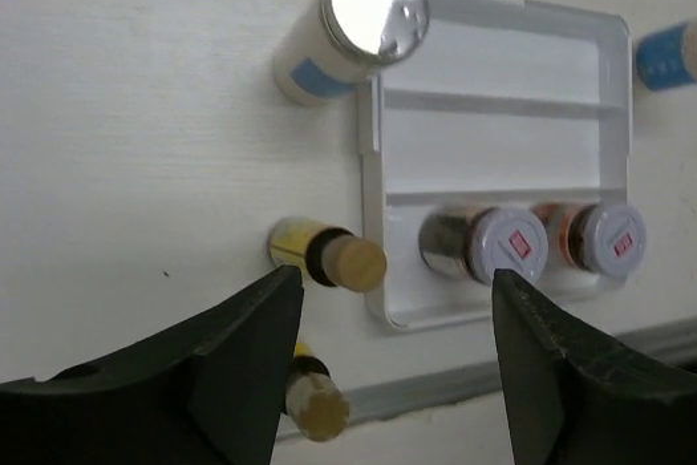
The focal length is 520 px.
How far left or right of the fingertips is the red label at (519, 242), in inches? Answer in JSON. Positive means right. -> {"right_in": 3.2}
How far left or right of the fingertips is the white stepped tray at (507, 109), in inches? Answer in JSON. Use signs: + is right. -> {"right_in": 3.6}
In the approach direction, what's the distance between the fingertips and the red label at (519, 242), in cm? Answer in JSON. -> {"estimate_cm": 14.5}
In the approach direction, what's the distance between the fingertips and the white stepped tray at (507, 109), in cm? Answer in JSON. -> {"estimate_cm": 30.3}
